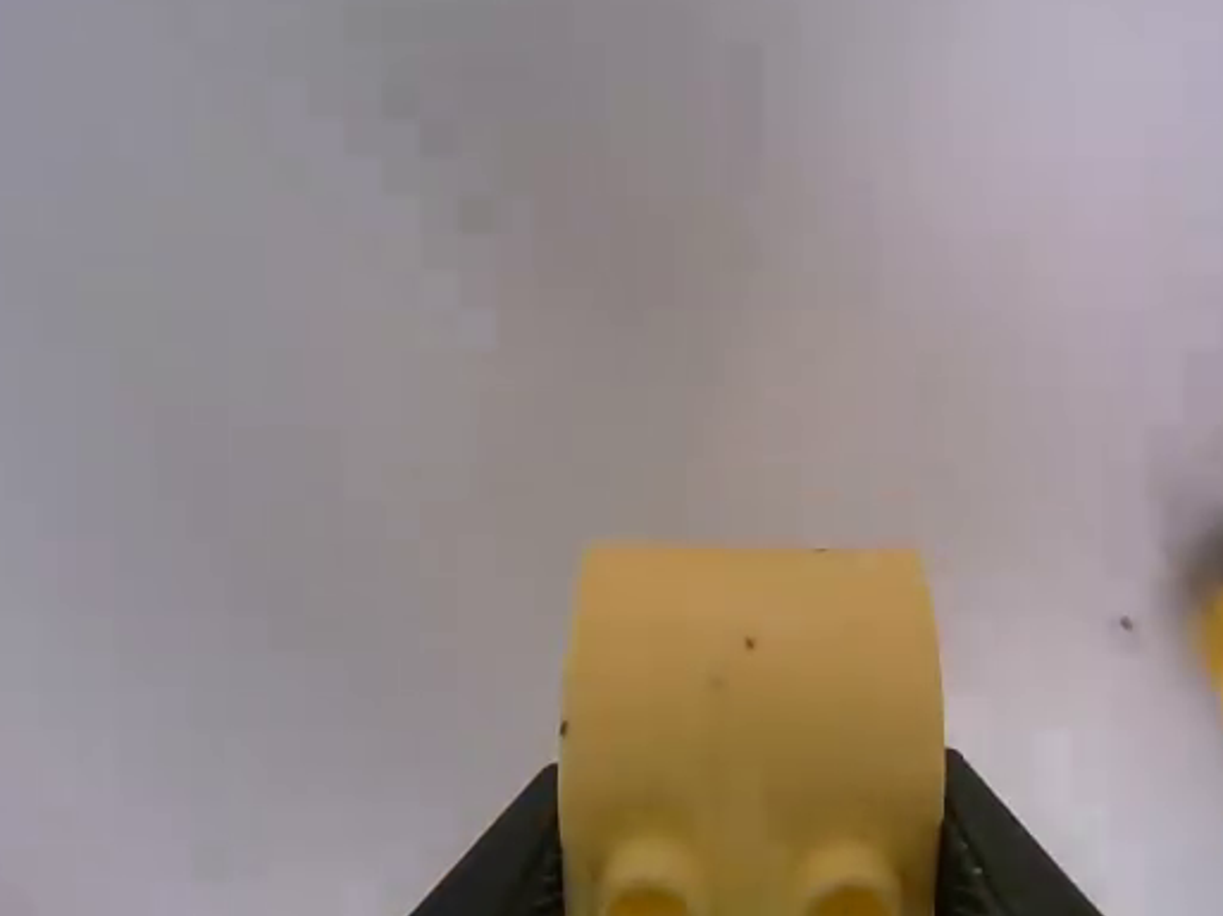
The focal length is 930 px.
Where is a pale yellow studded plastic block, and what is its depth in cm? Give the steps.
Position in the image: (754, 712)
Opposite edges: (561, 790), (942, 790)
Span in the image = 942 - 561 = 381 px
Real span ≈ 3.1 cm
Distance from the camera = focal length × real span / span in the image = 930 × 3.1 / 381 = 7.6 cm
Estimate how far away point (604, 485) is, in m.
0.134
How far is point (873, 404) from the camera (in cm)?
12.6
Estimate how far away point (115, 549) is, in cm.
14.4
